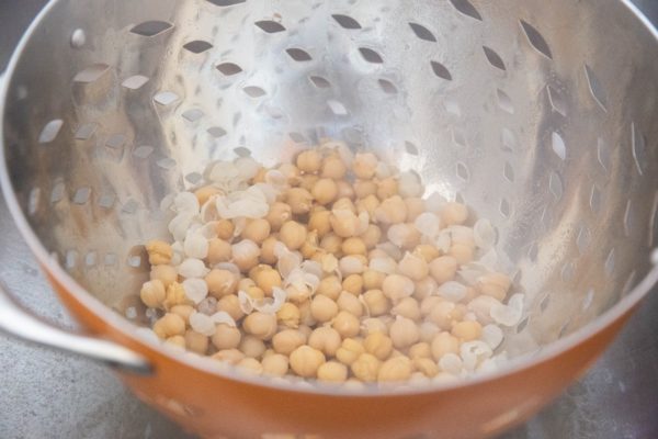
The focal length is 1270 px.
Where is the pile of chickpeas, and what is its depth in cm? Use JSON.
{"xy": [328, 274], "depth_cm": 48.3}
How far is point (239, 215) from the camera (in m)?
0.490
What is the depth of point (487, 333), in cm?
46.1
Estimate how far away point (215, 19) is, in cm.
47.5
